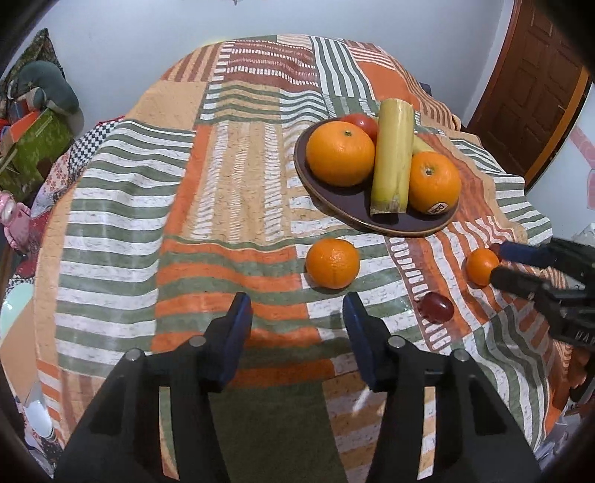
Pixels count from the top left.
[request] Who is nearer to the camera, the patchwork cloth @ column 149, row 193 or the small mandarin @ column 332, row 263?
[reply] The small mandarin, I think.
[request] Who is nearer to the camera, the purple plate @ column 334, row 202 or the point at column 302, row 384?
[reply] The point at column 302, row 384, I think.
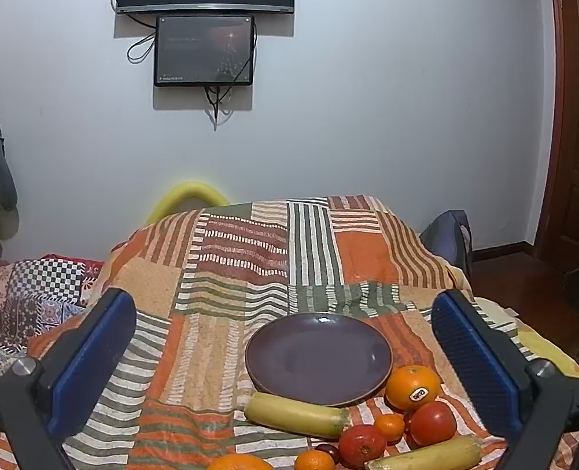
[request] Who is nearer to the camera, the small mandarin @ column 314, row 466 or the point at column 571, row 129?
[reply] The small mandarin @ column 314, row 466, I think.
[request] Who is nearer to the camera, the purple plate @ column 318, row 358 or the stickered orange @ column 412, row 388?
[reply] The stickered orange, I think.
